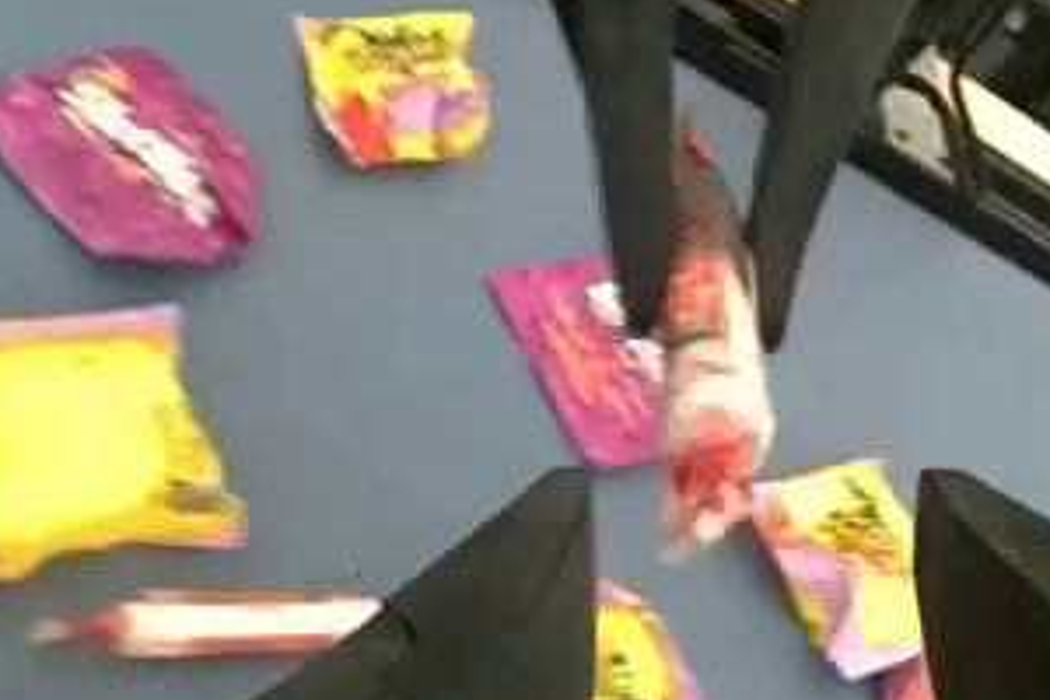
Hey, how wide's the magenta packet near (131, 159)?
Roughly 7.9 cm.
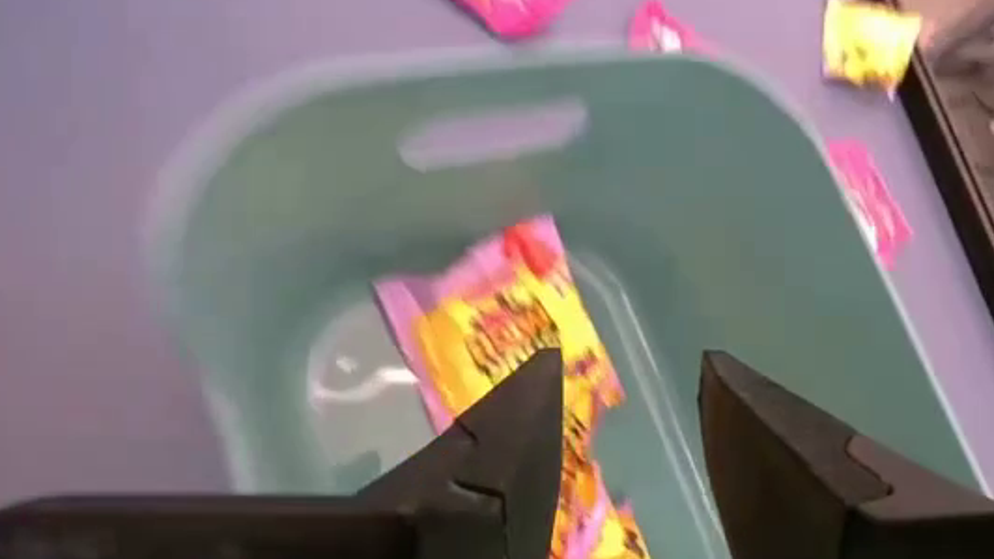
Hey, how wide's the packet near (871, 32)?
Roughly 5.9 cm.
